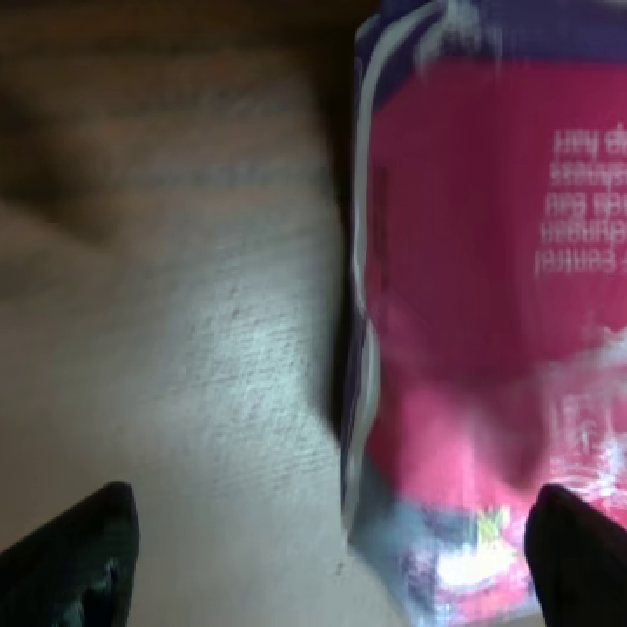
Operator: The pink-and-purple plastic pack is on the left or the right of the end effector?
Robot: right
